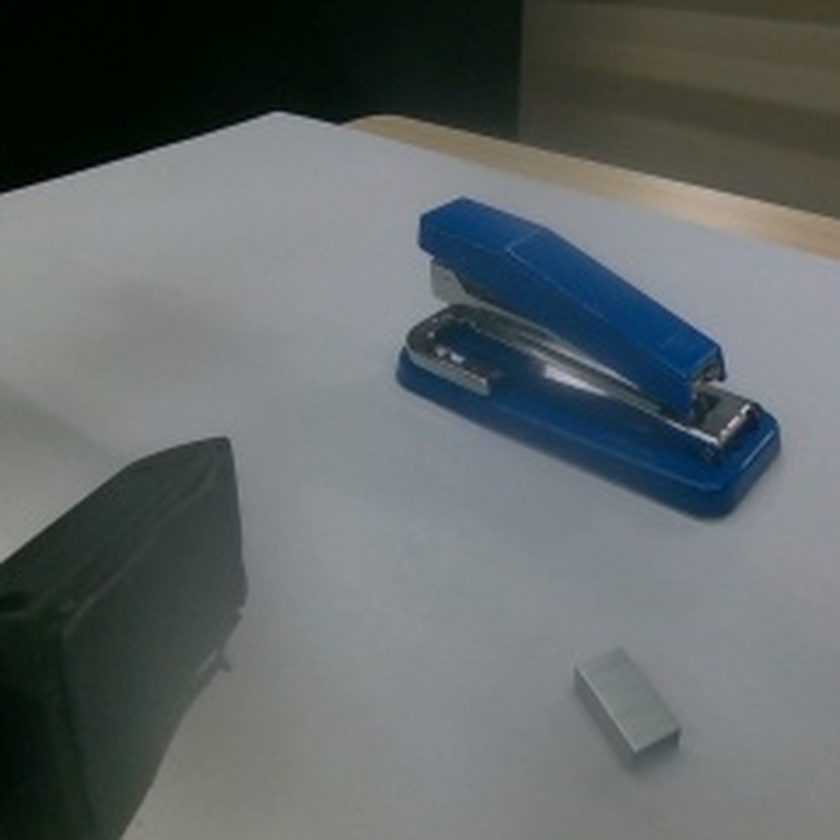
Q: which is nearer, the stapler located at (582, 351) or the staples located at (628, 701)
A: The staples.
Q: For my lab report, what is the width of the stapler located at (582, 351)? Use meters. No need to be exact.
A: 0.06 meters.
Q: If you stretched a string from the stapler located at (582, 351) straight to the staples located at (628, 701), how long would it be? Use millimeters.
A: 109 millimeters.
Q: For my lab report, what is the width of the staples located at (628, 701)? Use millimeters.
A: 15 millimeters.
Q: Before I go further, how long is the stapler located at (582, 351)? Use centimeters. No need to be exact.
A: 13 centimeters.
